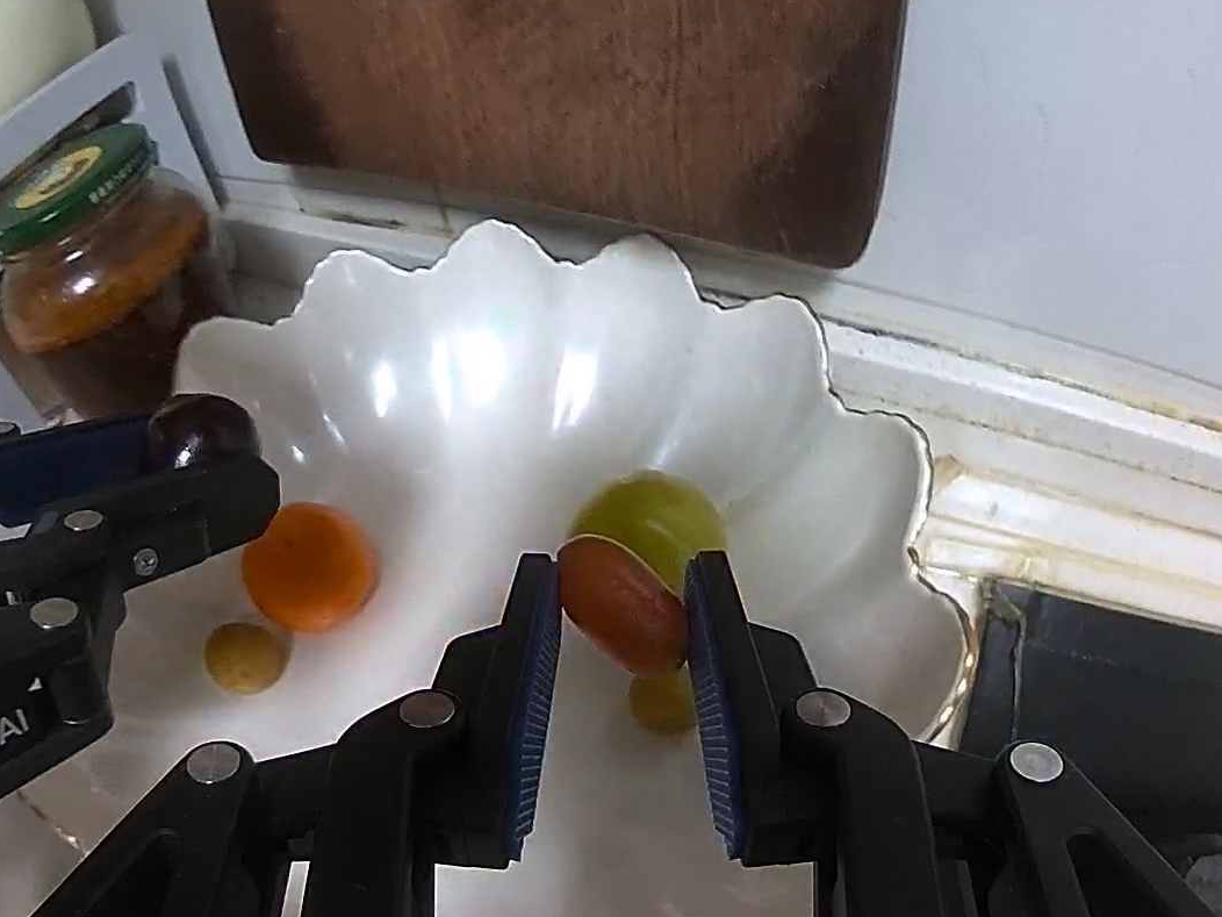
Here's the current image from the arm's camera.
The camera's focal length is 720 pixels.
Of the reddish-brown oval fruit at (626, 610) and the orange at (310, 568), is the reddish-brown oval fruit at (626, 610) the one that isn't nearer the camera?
no
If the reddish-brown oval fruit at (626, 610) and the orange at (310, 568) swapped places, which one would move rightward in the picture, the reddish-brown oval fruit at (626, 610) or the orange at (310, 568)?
the orange
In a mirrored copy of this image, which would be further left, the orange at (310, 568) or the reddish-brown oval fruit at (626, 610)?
the reddish-brown oval fruit
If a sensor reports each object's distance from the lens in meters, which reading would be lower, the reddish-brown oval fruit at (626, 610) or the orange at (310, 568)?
the reddish-brown oval fruit
